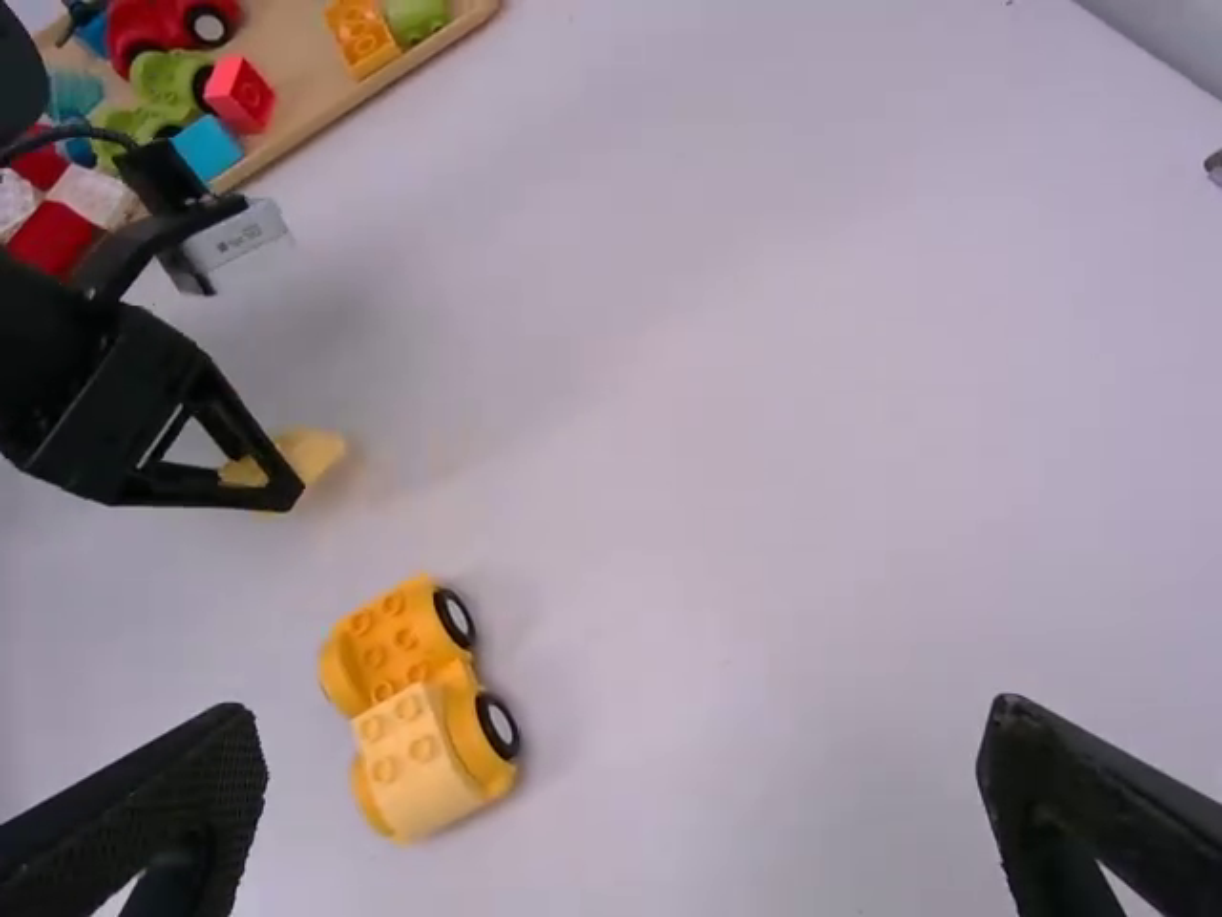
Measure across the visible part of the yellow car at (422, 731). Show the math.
True span ~ 9.6 cm
Edge pixels: (368, 603), (461, 820)
Apparent span = sqrt((461 - 368)**2 + (820 - 603)**2) = 236 px
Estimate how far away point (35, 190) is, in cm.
49.9
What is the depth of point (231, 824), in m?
0.09
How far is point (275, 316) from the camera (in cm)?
41.7
